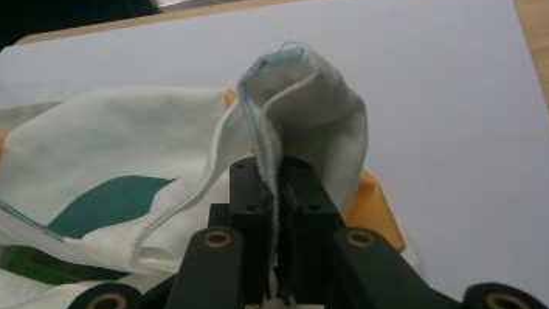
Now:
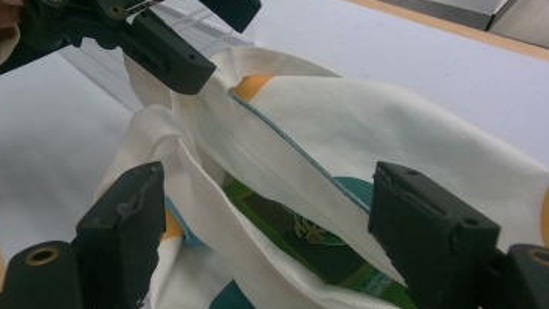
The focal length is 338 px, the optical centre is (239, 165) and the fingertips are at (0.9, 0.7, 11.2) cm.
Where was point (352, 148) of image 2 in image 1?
[102, 154]
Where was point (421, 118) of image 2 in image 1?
[129, 101]
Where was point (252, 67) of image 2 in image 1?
out of view
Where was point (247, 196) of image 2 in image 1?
[33, 254]
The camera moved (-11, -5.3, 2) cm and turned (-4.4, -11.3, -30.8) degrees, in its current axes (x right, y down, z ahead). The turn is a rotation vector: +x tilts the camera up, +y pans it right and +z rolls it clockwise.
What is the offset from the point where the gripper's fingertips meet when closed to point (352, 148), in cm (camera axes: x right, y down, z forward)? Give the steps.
Match in image 1: (102, 154)
Lens distortion: small
Corrected for the turn = (102, 154) rotated by (4.4, 11.3, 30.8) degrees = (201, 81)
Parallax in x = 201 - 352 = -151 px
Pixels from centre = 201 - 239 = -38 px
Depth = (focal length · move right - pixels from centre · move ahead) / parallax = (338 · (-11) - (-38) · 2) / (-151) = (-3718 - (-76)) / (-151) = -3642 / (-151) = 24.1 cm
Right of the camera = (x - centre x) · depth / focal length = (352 - 239) · 24.1 / 338 = 8.1 cm
Down from the camera = (y - centre y) · depth / focal length = (148 - 165) · 24.1 / 338 = -1.2 cm
Offset = (right, down, depth) - fingertips = (8.1, -1.2, 24.1) - (0.9, 0.7, 11.2) = (7.2, -1.9, 12.9) cm
Between the fingers? no
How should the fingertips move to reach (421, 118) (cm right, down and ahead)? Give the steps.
Match in image 1: (129, 101)
Lens distortion: small
Corrected for the turn = (129, 101) rotated by (4.4, 11.3, 30.8) degrees = (248, 47)
Parallax in x = 248 - 421 = -173 px
Pixels from centre = 248 - 239 = 9 px
Depth = (focal length · move right - pixels from centre · move ahead) / parallax = (338 · (-11) - 9 · 2) / (-173) = (-3718 - 18) / (-173) = -3736 / (-173) = 21.6 cm
Right of the camera = (x - centre x) · depth / focal length = (421 - 239) · 21.6 / 338 = 11.6 cm
Down from the camera = (y - centre y) · depth / focal length = (118 - 165) · 21.6 / 338 = -3.0 cm
Offset = (right, down, depth) - fingertips = (11.6, -3.0, 21.6) - (0.9, 0.7, 11.2) = (10.7, -3.7, 10.4) cm
Between the fingers? no
